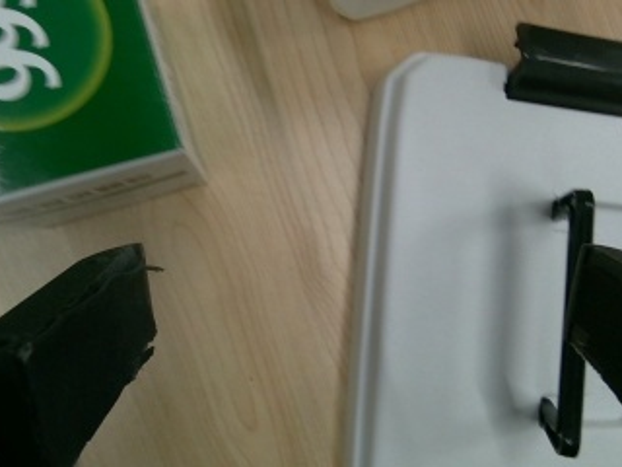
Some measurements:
Going straight from the black clip at [576, 67] to the green box at [30, 96] covers 21.4 cm.
Comparing the flat white lid at [535, 292] and the green box at [30, 96], the smaller distance from the camera belongs to the green box.
In this image, the depth of the black clip at [576, 67] is roughly 18.8 cm.
distance from the flat white lid at [535, 292] to pixel [593, 172] is roughly 6.7 cm
The distance from the camera to pixel [486, 69] is 19.4 cm.
